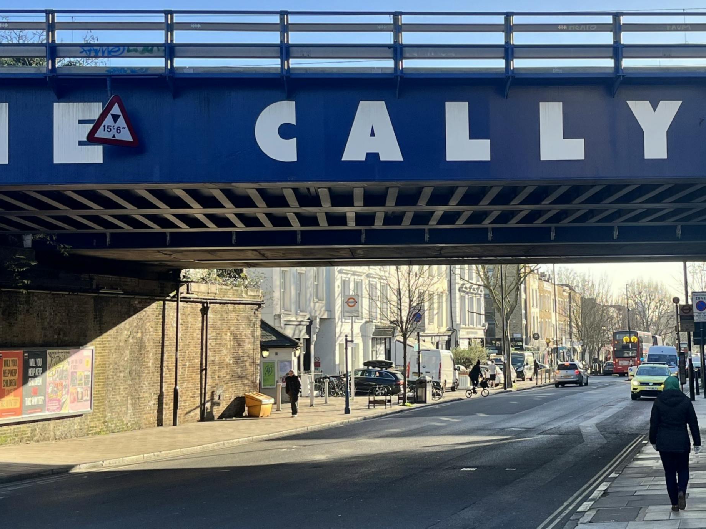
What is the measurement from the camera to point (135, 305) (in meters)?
25.7

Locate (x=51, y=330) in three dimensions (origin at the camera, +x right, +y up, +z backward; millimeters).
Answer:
(-7193, -1587, -22742)

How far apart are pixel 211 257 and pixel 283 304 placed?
82.4ft

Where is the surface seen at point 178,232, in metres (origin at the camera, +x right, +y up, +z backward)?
(-3.71, 0.67, -20.35)

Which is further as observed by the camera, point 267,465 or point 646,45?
point 267,465

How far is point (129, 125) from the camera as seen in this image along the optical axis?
13.7 meters

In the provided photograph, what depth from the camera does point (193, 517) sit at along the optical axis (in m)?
11.8

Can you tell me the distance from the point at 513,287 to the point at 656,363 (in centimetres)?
1348

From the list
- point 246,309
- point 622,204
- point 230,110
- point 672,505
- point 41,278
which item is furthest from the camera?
point 246,309

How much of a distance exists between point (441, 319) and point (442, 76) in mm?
58756

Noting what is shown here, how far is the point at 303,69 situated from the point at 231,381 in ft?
60.4

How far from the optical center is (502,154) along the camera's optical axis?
46.4 ft

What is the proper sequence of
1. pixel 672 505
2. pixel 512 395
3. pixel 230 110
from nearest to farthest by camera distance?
pixel 672 505
pixel 230 110
pixel 512 395

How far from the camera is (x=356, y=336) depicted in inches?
2301

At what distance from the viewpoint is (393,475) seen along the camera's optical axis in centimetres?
1631

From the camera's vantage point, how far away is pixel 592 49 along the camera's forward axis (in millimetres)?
14094

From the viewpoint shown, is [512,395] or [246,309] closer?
[246,309]

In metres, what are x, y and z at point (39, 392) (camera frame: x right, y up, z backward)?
(-7.21, -2.96, -21.93)

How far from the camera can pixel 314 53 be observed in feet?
45.8

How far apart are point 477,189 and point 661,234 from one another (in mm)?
5833

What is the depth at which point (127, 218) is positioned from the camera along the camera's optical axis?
18.4m

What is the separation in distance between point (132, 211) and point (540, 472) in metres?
8.25

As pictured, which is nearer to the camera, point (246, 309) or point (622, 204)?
point (622, 204)
